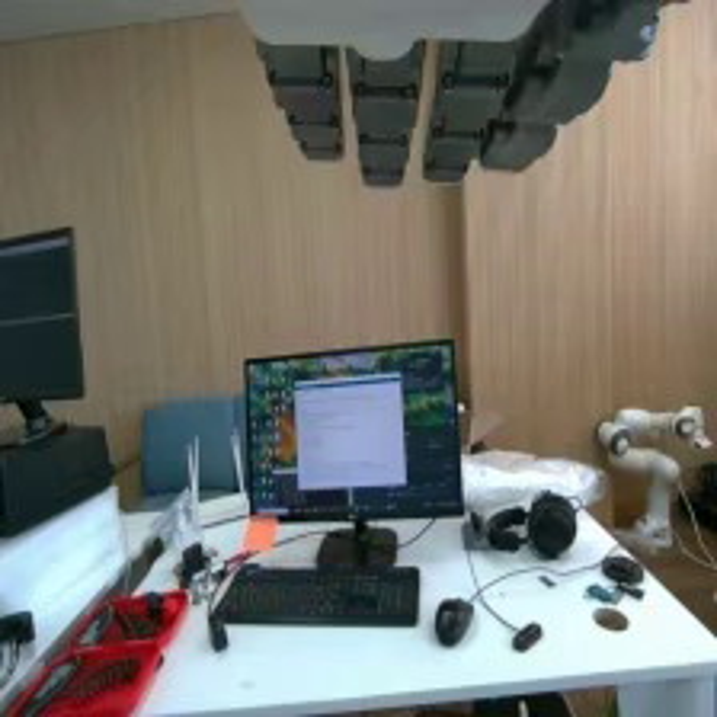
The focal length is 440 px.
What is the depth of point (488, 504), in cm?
112.7
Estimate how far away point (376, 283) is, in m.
2.784
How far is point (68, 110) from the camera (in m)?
2.710
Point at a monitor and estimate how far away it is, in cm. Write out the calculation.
Pixel: (360, 436)
Opposite edges: (251, 457), (458, 443)
Apparent span = √((458 - 251)² + (457 - 443)²) = 207 px
Real span ≈ 52.5 cm
Depth = focal length · real span / apparent span = 440 · 52.5 / 207 = 111.6 cm
